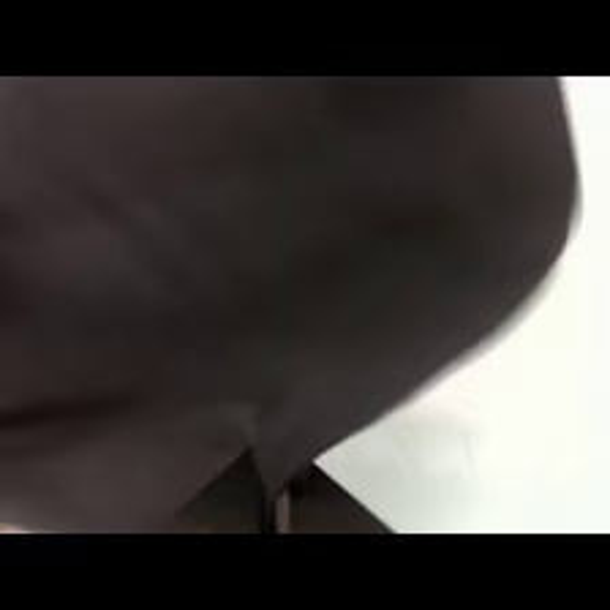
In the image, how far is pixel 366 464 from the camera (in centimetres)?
32.6

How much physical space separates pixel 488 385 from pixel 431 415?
0.03 meters

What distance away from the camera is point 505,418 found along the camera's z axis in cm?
28.1

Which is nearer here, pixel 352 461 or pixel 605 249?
pixel 605 249

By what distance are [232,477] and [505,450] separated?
16.9 centimetres

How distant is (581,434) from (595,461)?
0.01m

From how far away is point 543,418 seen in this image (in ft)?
0.89

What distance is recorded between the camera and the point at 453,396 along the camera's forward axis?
0.961 feet

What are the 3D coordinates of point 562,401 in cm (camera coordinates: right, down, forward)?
(12.6, 2.7, 26.4)

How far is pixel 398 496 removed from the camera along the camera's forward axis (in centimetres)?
32.1

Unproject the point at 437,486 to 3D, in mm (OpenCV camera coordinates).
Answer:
(85, 73, 308)

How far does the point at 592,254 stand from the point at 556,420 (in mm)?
72

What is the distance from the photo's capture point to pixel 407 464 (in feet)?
1.03

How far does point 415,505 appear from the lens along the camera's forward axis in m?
0.32

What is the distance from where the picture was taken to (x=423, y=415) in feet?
1.00

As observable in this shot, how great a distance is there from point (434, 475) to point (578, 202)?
14.2 cm

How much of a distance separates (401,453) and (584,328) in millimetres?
107

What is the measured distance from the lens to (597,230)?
0.24 m

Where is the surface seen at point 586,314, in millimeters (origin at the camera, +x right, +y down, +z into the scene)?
(129, -10, 250)
